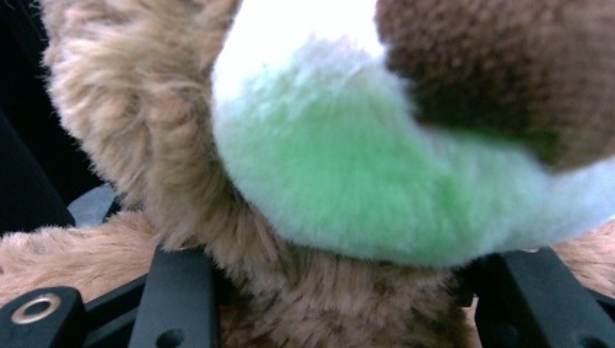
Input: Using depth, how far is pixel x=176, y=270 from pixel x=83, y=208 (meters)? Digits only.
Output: 1.772
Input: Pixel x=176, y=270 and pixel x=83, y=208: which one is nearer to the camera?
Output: pixel x=176, y=270
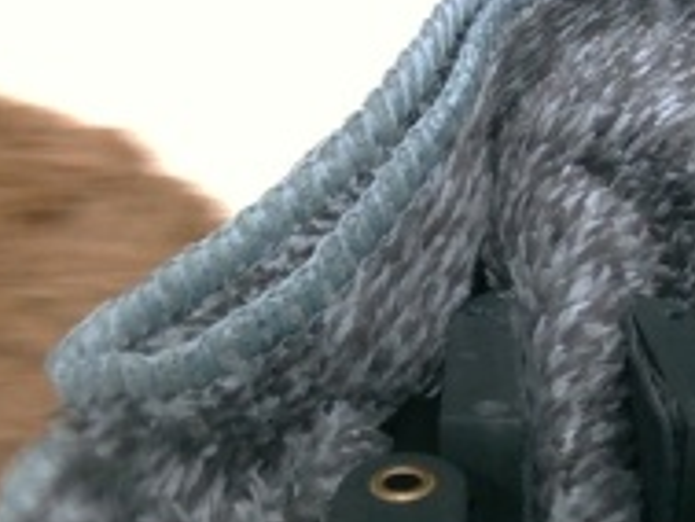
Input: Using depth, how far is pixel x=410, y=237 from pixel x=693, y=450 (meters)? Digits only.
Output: 0.041
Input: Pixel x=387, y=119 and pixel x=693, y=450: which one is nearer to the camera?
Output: pixel x=693, y=450
